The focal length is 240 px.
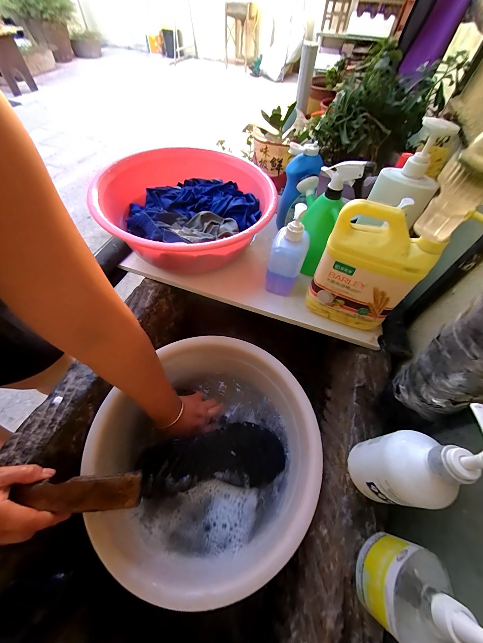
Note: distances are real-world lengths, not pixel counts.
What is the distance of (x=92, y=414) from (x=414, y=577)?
1.593 ft

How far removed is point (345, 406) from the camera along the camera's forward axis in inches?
17.29

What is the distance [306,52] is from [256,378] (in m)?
1.136

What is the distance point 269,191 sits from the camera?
1.775ft

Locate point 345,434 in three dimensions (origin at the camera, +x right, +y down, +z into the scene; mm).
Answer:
(173, 189, 403)

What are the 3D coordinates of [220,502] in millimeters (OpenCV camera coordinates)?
(-36, 307, 407)

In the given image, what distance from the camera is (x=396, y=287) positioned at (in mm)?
368

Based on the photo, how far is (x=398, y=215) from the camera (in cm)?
32.4

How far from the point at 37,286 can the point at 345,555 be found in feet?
1.582

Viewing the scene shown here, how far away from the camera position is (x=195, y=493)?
1.337 feet

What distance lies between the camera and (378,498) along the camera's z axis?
308 mm

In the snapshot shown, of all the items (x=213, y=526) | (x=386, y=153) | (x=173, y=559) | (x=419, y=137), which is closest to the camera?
(x=173, y=559)

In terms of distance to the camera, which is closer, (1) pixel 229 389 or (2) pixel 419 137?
(1) pixel 229 389

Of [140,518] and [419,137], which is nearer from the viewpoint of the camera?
[140,518]

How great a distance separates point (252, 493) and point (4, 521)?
333mm

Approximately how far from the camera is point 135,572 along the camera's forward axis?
315 mm

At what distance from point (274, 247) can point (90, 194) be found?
0.357 metres

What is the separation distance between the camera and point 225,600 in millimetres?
303

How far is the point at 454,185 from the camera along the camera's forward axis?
97 millimetres

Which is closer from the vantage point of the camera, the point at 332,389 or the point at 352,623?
the point at 352,623

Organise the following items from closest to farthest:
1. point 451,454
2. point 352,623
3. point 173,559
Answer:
point 451,454
point 352,623
point 173,559

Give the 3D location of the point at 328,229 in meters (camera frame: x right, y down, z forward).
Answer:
(0.178, -0.189, 0.492)

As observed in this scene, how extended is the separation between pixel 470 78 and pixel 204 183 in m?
0.770
